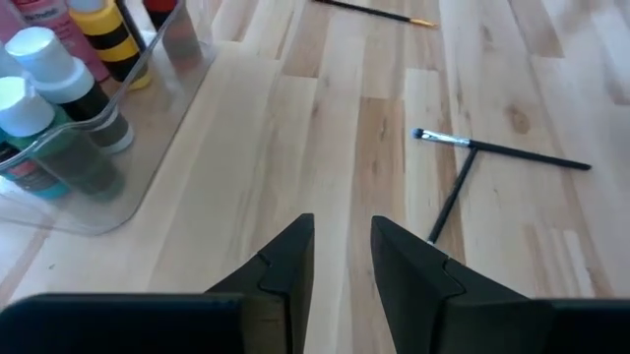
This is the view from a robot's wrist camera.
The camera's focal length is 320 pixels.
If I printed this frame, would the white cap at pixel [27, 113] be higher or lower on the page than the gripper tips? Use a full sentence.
In the frame, the white cap at pixel [27, 113] appears higher than the gripper tips.
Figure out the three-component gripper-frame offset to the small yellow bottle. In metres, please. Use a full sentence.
The hand-frame displacement from the fingertips to the small yellow bottle is 0.185 metres left, 0.068 metres up and 0.193 metres forward.
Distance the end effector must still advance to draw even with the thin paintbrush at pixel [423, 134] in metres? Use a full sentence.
Ignoring sideways offset, the thin paintbrush at pixel [423, 134] is ahead of the fingertips along the approach axis by 0.188 metres.
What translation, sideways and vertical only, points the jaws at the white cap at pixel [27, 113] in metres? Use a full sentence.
In the wrist camera view, aligning the jaws with the white cap at pixel [27, 113] takes a move of 0.171 metres left and 0.030 metres up.
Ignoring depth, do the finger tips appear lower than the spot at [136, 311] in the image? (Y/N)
N.
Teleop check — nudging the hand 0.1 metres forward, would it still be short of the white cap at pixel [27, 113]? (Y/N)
N.
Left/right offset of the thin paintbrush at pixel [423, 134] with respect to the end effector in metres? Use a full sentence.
Measured sideways from the fingers, the position of the thin paintbrush at pixel [423, 134] is 0.085 metres right.
